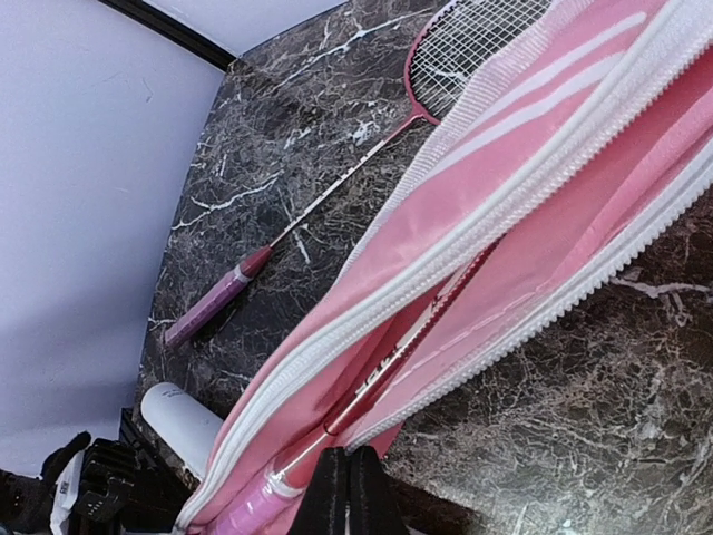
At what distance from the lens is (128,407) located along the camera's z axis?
0.603m

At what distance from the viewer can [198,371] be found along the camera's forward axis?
17.89 inches

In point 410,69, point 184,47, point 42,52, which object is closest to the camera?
point 410,69

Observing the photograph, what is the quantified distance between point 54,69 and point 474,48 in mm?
644

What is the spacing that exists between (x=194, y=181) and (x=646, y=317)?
24.87 inches

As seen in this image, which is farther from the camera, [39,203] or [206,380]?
[39,203]

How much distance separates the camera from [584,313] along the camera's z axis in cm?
20.6

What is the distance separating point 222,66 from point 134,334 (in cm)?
55.8

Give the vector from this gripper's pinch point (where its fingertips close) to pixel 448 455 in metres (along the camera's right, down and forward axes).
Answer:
(0.071, 0.078, 0.145)

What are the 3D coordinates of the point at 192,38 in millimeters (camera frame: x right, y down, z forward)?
(-305, -454, 621)

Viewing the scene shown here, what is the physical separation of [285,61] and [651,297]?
1.777ft

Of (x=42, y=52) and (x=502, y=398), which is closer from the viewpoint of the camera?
(x=502, y=398)

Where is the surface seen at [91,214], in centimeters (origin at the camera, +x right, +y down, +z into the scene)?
(-43.1, -9.1, 54.5)

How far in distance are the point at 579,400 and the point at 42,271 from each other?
27.63 inches

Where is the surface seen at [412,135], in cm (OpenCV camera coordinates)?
(6.0, -11.9, 32.6)

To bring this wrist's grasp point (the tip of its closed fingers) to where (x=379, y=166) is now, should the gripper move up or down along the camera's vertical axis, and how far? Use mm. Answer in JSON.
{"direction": "up", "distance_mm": 145}

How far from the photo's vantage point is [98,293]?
56.2 centimetres

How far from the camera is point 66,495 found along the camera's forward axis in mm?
134

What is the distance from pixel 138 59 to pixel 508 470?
80.4cm

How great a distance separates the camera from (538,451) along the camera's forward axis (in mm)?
201

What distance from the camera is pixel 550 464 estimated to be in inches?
7.63

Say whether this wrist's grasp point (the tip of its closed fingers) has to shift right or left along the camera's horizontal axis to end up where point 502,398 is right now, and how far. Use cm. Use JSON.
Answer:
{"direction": "right", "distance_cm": 10.2}

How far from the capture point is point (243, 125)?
539mm

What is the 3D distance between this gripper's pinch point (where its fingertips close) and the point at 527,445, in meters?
0.172

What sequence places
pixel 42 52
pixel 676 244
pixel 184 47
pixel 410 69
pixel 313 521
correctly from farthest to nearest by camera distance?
pixel 184 47 > pixel 42 52 > pixel 410 69 > pixel 676 244 > pixel 313 521

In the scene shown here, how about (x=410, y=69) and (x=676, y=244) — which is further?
(x=410, y=69)

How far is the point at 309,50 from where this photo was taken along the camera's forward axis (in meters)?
0.480
